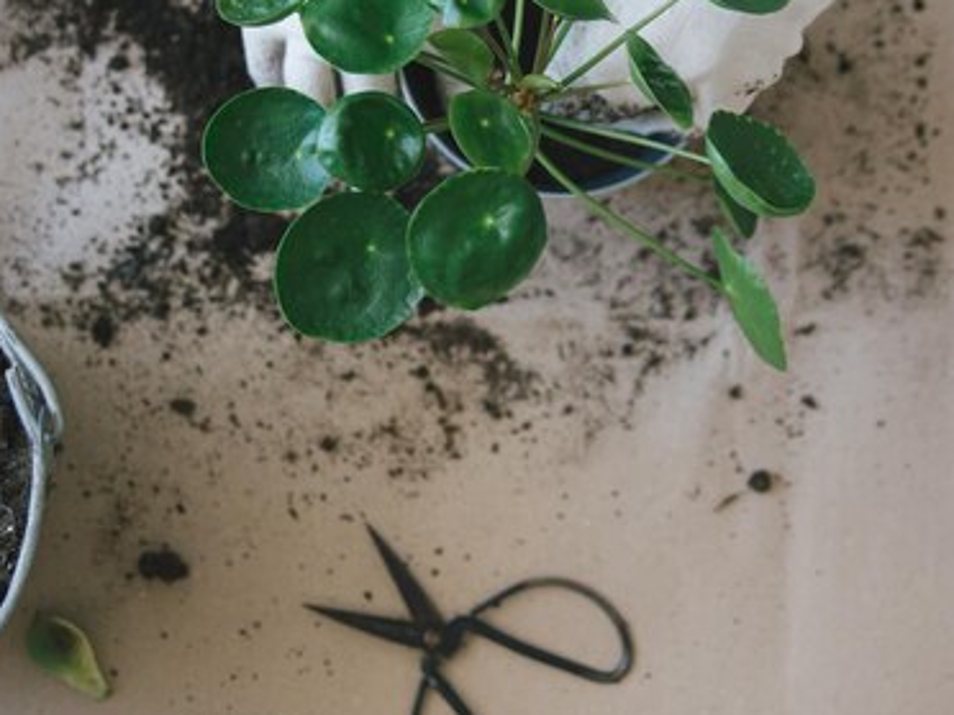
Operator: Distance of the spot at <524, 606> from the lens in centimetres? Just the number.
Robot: 138
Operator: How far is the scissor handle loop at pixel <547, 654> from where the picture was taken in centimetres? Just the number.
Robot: 137
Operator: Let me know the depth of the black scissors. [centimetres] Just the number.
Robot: 137
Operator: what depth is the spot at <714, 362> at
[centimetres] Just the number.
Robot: 140
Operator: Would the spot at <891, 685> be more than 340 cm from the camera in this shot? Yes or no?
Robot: No
